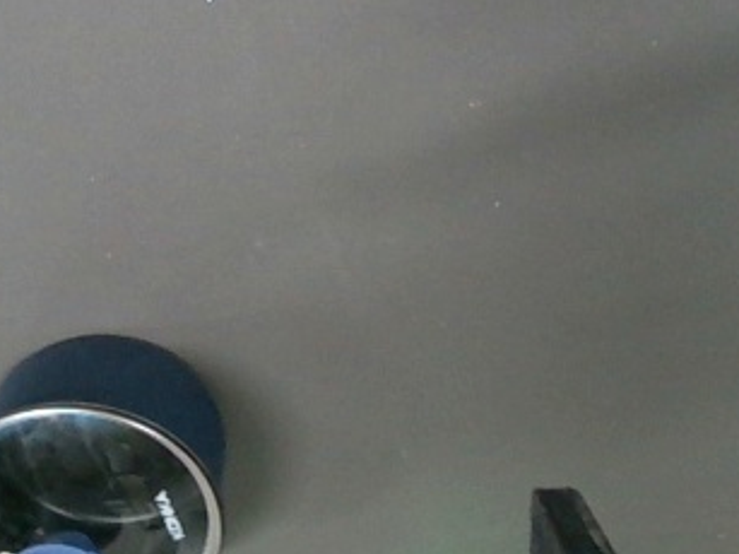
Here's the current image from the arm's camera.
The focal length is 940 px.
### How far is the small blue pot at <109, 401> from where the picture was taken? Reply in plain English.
About 533 mm from the camera.

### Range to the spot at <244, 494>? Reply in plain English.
I'd estimate 662 mm.

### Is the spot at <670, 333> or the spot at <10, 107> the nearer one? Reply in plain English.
The spot at <10, 107> is closest.

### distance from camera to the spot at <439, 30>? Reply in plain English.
I'd say 519 mm.

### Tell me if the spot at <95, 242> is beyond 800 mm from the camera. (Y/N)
N

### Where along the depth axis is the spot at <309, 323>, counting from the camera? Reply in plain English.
601 mm.

